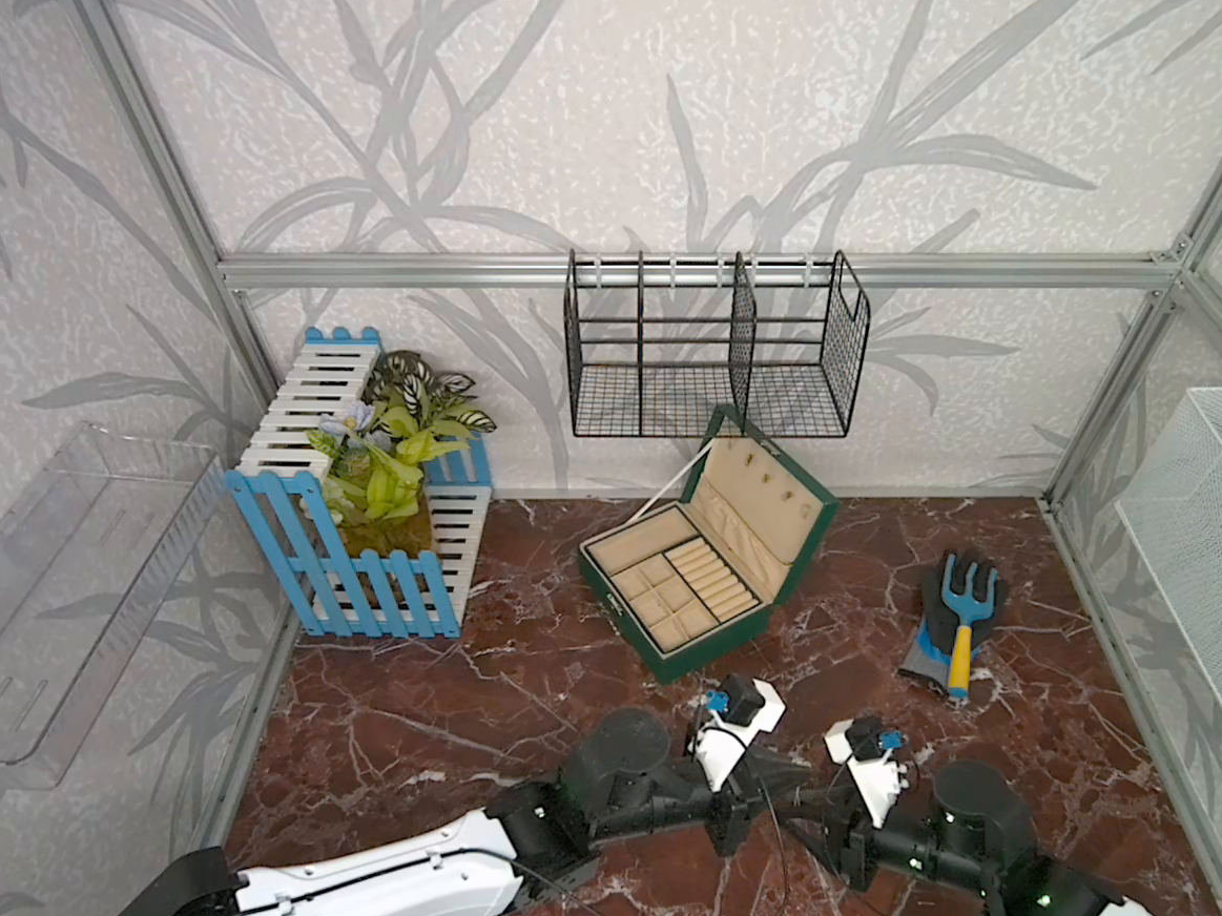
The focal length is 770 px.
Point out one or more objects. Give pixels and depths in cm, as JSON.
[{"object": "green jewelry box beige lining", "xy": [684, 581], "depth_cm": 105.2}, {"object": "grey black garden glove", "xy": [927, 664], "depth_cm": 103.0}, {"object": "blue white picket fence planter", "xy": [280, 485], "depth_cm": 86.4}, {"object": "artificial green plant", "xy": [374, 453], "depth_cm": 89.9}, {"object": "blue yellow garden fork", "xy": [968, 605], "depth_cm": 107.4}]
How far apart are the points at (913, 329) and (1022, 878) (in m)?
0.72
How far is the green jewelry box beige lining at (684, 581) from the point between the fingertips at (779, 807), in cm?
36.6
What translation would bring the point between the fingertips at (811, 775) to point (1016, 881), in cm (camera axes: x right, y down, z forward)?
15.8, 7.3, -5.2
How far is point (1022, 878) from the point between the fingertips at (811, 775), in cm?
18.7
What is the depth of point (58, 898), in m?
0.74
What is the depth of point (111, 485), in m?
0.81
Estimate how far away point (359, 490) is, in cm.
98.8
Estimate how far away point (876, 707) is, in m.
0.99
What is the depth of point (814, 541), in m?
0.97
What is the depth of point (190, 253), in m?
0.91
